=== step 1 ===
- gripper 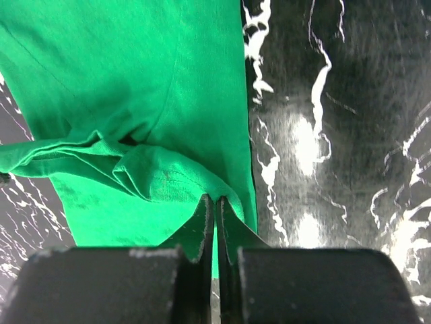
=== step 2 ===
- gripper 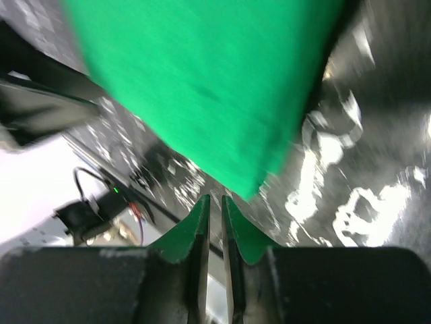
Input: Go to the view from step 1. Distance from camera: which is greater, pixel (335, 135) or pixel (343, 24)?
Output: Pixel (335, 135).
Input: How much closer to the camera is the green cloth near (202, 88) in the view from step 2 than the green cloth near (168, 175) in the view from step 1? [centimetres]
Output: 4.4 cm.
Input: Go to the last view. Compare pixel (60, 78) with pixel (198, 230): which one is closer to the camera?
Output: Pixel (198, 230).
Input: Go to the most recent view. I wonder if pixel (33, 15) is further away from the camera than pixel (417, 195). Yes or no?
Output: Yes.
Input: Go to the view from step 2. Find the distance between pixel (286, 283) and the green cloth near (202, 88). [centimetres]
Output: Roughly 13.5 cm.
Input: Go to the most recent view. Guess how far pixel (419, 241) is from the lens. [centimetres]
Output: Roughly 15.4 cm.
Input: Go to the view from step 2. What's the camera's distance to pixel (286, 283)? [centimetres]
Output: Roughly 3.7 cm.
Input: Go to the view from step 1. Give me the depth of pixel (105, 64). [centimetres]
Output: Roughly 19.4 cm.
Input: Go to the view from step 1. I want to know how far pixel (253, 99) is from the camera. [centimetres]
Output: Roughly 18.4 cm.
